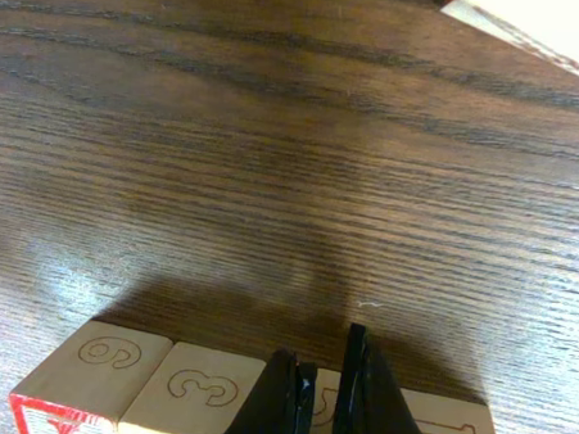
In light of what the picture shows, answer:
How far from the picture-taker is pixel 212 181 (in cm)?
10.2

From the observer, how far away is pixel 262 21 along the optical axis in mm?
85

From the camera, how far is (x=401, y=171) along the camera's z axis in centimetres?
9.0

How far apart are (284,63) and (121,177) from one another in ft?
0.170

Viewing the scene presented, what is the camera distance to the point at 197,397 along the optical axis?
0.105 m

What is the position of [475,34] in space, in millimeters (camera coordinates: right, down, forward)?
(35, -34, 77)

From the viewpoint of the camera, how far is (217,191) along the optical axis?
10.3cm

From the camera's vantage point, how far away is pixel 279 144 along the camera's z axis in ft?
0.309

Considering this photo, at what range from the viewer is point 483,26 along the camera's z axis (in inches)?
2.91

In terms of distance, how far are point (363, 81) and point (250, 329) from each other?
0.072 metres

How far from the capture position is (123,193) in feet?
0.359

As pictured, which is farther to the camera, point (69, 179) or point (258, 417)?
point (69, 179)

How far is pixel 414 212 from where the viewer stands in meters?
0.093

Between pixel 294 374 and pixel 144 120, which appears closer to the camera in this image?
pixel 294 374

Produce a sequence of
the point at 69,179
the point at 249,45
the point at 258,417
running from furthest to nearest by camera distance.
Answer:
the point at 69,179 > the point at 249,45 > the point at 258,417

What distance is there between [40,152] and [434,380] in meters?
0.121

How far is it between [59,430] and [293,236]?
77mm

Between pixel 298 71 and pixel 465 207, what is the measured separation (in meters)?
0.046

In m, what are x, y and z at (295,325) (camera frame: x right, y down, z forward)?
(0.002, 0.029, 0.113)

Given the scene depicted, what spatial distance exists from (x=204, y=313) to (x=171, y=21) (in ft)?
0.247

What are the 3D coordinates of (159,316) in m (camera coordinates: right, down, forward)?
(-0.038, 0.029, 0.123)

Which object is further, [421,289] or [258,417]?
[421,289]

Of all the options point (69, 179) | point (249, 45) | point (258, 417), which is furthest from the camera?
point (69, 179)
